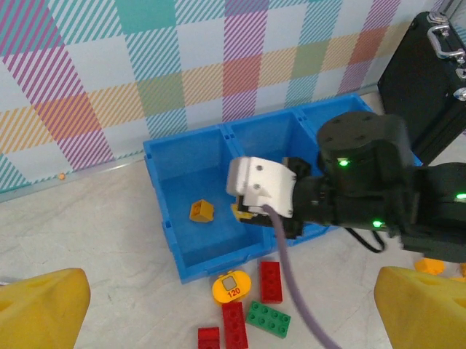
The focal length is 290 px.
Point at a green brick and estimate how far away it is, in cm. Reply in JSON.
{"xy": [263, 316], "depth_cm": 43.7}
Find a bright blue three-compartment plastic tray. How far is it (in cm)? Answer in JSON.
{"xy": [188, 163], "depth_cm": 57.8}
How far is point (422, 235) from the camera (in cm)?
24.3
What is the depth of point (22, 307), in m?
0.07
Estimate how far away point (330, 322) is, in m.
0.45
